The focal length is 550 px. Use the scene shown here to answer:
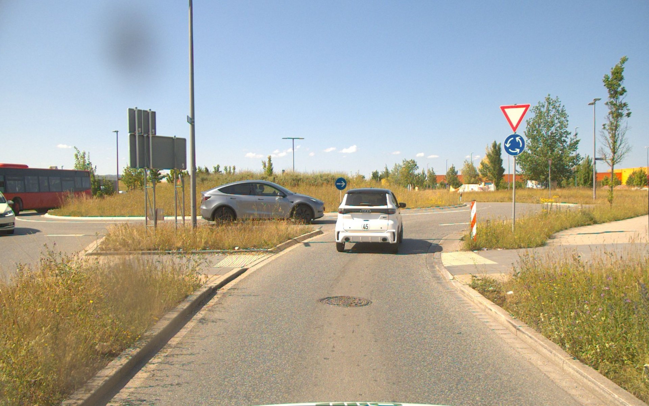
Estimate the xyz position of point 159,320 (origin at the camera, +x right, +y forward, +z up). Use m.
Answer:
(-1.81, 5.81, -1.23)

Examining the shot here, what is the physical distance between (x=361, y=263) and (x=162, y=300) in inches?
221

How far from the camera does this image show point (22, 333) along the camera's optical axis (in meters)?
4.12

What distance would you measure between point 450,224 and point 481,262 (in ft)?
27.8

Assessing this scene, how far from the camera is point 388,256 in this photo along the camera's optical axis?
1244cm

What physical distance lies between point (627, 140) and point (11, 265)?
23.0 m

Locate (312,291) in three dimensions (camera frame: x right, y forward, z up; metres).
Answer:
(-0.26, 8.38, -1.34)

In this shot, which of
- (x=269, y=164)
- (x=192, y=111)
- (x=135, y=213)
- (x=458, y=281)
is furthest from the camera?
(x=269, y=164)

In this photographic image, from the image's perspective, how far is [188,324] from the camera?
20.6 ft

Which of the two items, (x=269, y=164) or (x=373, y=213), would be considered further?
(x=269, y=164)

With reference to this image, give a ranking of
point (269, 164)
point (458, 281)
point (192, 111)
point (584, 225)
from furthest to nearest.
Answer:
point (269, 164)
point (584, 225)
point (192, 111)
point (458, 281)

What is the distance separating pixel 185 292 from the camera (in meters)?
7.10

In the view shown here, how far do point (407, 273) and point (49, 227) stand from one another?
58.8 ft

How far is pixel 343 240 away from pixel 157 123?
6.43m

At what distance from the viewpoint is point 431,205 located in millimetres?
28932

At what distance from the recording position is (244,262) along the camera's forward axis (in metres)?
11.4

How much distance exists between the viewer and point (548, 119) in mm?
62247

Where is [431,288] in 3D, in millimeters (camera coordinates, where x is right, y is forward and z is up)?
(1619, 8737, -1349)

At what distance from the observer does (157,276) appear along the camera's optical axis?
6975 millimetres

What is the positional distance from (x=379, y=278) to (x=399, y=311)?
7.97 feet

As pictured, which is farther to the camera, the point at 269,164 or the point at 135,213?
the point at 269,164

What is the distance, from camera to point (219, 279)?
8.89 metres

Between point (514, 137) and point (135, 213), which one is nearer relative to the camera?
point (514, 137)
